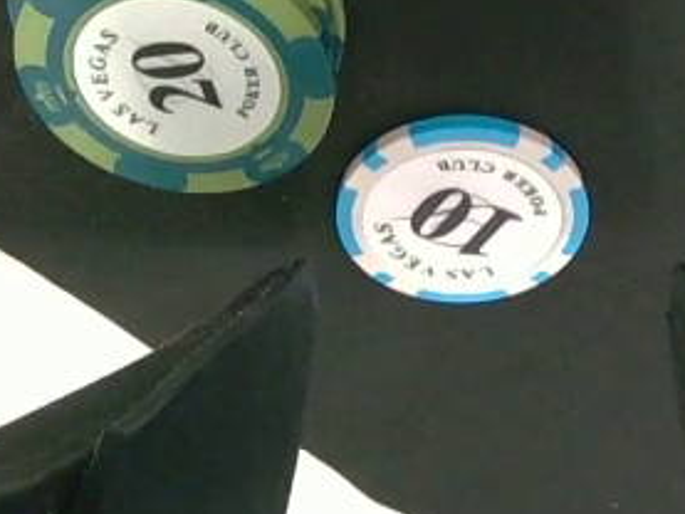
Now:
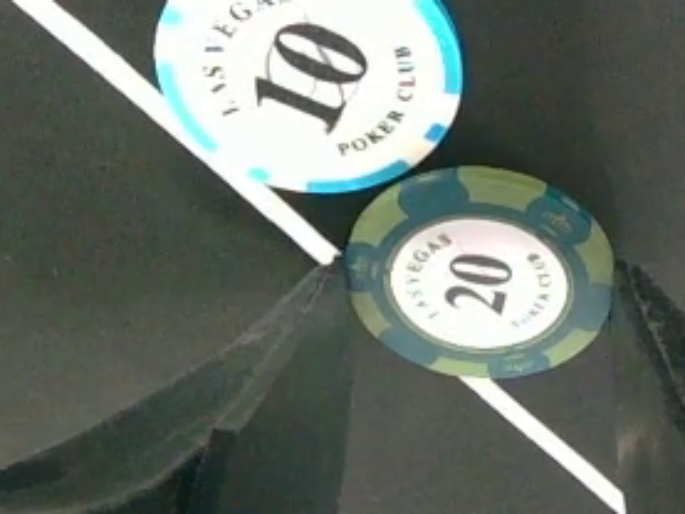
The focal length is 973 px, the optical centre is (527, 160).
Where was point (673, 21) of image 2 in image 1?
out of view
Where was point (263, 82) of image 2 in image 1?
out of view
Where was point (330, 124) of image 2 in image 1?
out of view
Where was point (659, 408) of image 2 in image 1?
on the gripper
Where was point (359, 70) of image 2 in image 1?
out of view
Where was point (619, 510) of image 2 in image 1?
out of view
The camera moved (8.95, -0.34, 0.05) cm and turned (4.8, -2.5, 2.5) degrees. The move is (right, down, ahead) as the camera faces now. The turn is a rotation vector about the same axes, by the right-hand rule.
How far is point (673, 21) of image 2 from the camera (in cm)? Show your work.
In image 1: out of view, so can't triangulate
Depth ≈ 12.9 cm
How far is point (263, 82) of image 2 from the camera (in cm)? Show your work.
In image 1: out of view, so can't triangulate
Depth ≈ 12.9 cm
